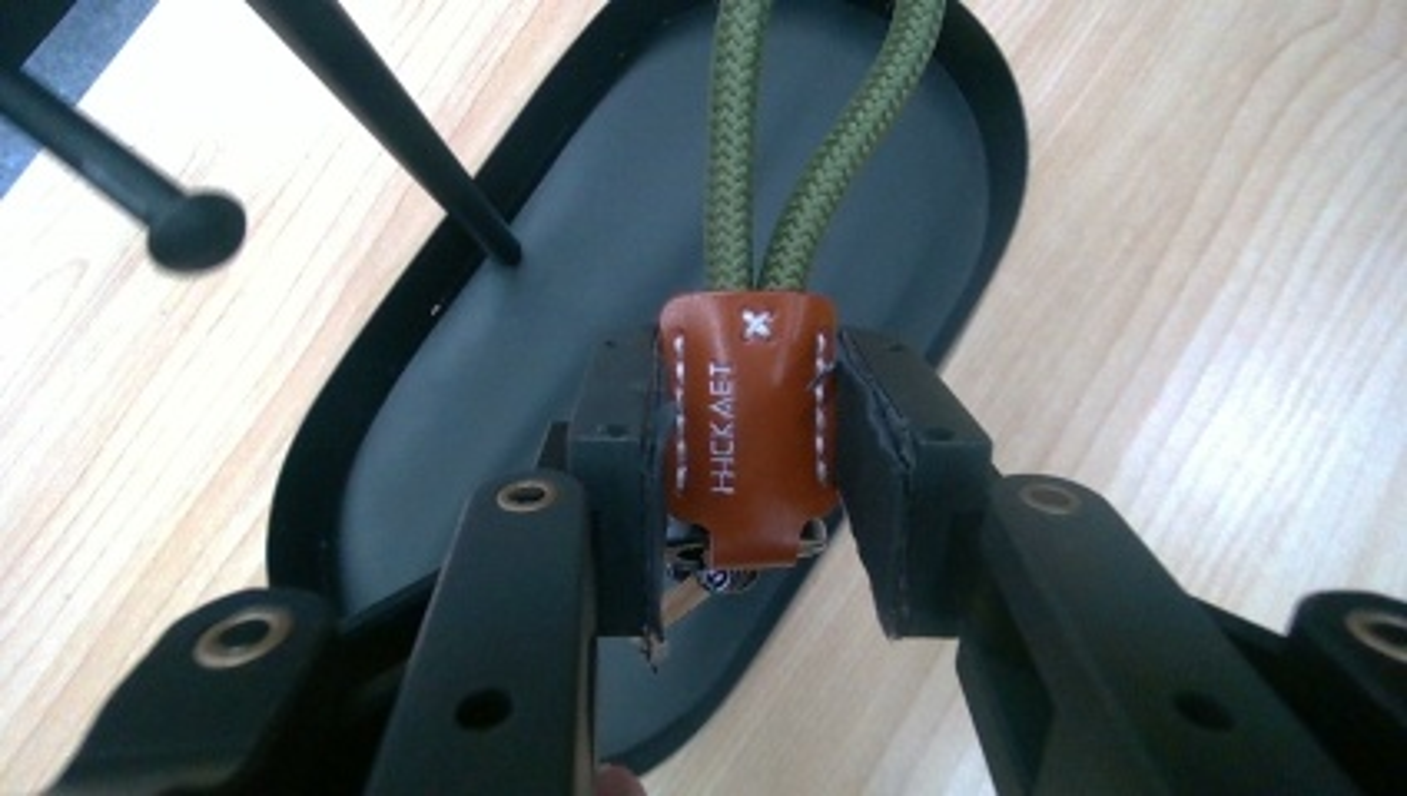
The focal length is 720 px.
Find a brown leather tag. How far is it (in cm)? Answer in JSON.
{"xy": [744, 339], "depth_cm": 9.1}
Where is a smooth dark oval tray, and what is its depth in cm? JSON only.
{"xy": [456, 376], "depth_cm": 25.1}
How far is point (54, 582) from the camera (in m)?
0.25
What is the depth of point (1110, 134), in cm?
25.3
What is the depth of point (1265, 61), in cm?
25.4
